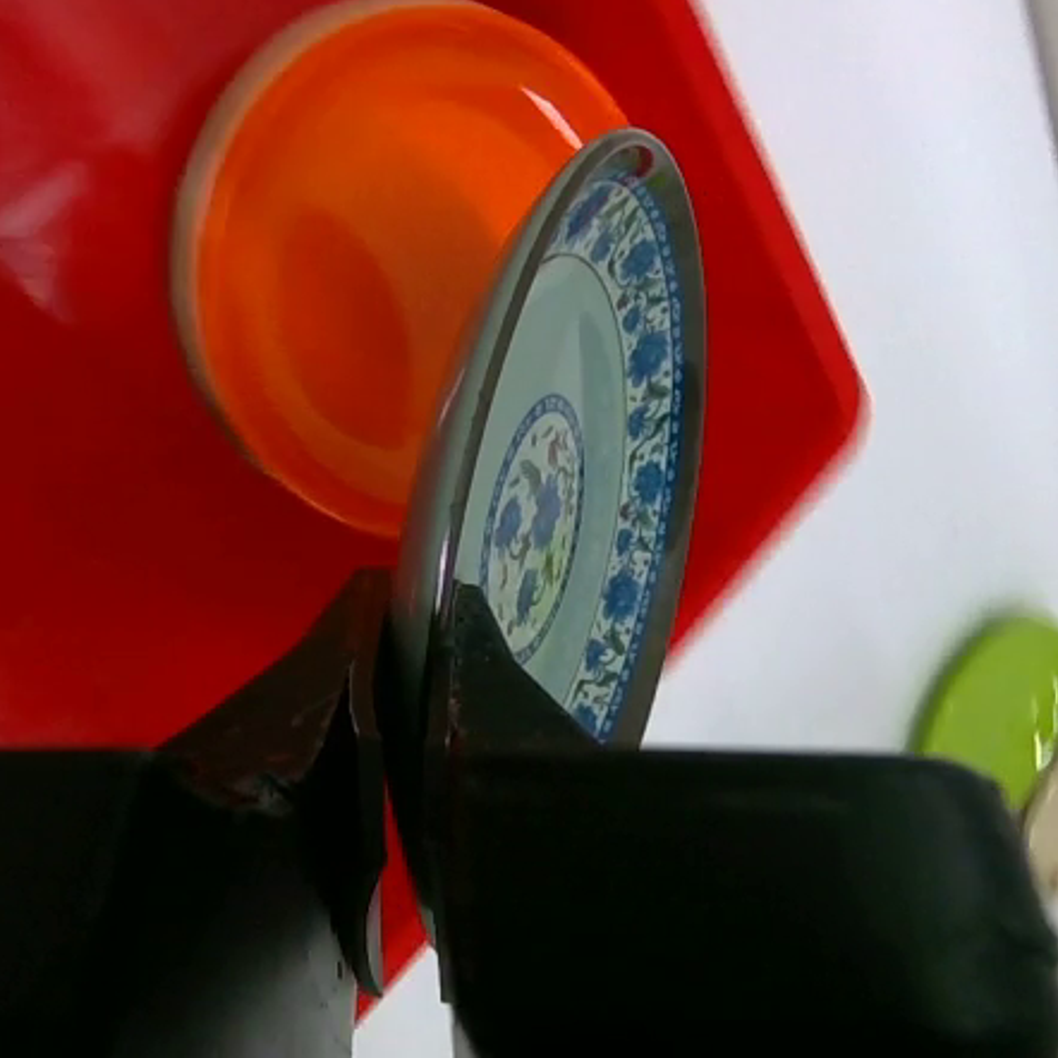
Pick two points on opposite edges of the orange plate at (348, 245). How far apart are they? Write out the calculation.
Real size: about 13.3 cm
Opposite edges: (242, 447), (478, 6)
Size in the image = sqrt((478 - 242)^2 + (447 - 6)^2) = 500 px
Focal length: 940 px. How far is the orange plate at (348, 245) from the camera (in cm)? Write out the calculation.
Distance = focal length * real size / size in the image = 940 * 13.3 / 500 = 25.0 cm
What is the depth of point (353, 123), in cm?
25.1
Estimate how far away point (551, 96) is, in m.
0.268
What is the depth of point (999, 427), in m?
0.511
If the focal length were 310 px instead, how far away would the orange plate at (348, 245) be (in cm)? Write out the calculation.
Distance = focal length * real size / size in the image = 310 * 13.3 / 500 = 8.2 cm
